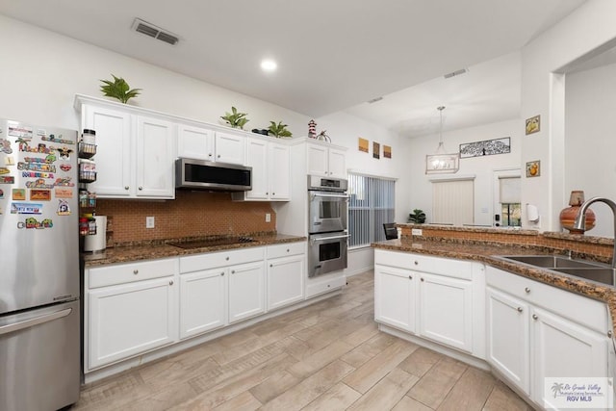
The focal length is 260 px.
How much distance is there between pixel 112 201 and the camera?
2.56 meters

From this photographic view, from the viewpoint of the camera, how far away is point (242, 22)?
2.24 metres

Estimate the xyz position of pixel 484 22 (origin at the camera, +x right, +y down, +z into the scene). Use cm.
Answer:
(148, -153, 221)

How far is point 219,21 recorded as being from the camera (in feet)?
7.29

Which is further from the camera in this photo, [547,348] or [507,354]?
[507,354]

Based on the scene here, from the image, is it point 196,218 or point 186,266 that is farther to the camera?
point 196,218

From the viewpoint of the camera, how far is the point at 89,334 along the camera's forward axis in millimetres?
1938

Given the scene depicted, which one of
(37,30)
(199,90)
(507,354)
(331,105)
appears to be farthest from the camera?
(331,105)

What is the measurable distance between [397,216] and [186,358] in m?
5.39

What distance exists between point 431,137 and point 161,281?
6427 millimetres

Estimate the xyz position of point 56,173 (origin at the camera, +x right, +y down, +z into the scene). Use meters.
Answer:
(-1.62, -0.20, 1.71)

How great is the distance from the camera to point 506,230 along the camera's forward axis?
2418 millimetres

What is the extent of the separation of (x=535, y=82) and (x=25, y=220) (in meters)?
4.09

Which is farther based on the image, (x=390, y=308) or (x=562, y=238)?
(x=390, y=308)

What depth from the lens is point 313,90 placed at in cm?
351

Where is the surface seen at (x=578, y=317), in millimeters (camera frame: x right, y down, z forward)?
(1370, 565, 1340)

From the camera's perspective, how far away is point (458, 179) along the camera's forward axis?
6051 mm

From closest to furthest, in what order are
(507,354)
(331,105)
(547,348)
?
1. (547,348)
2. (507,354)
3. (331,105)

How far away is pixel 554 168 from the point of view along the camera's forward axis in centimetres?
231

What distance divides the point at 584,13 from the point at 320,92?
248 cm

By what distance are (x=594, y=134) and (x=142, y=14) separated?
471 centimetres

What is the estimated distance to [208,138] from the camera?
290 cm

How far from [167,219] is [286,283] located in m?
1.54
